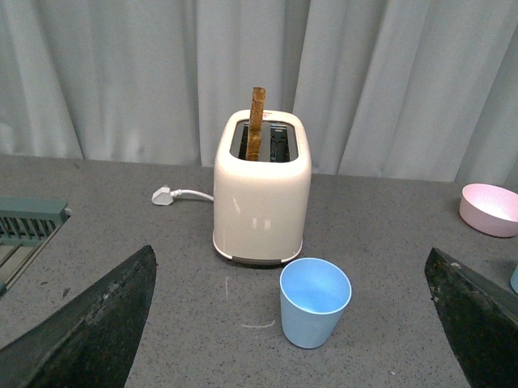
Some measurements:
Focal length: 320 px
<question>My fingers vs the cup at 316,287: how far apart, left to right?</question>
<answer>6.2 cm to the right.</answer>
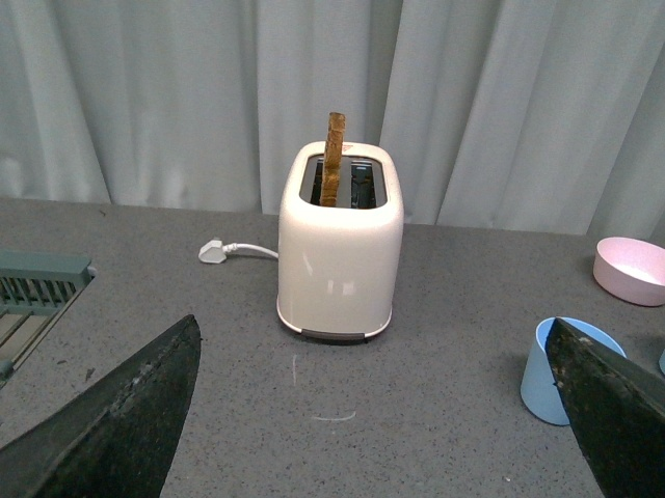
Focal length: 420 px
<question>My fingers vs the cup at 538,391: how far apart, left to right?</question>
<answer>18.9 cm to the right.</answer>
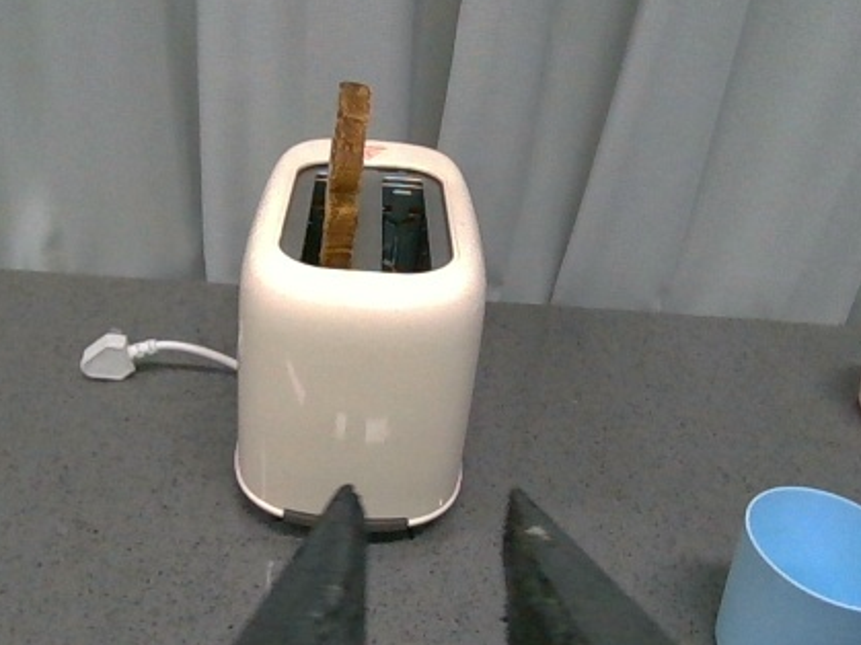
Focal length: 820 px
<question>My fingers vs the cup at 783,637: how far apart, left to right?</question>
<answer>19.3 cm to the right.</answer>
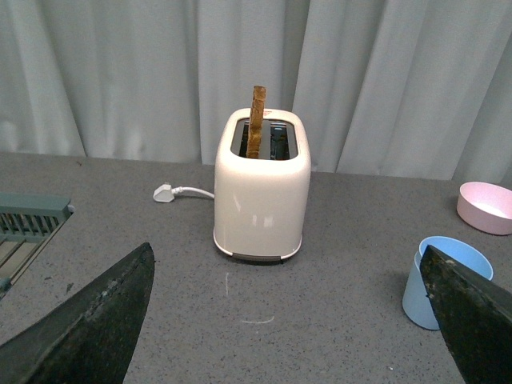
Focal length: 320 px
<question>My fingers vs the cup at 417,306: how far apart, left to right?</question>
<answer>19.2 cm to the right.</answer>
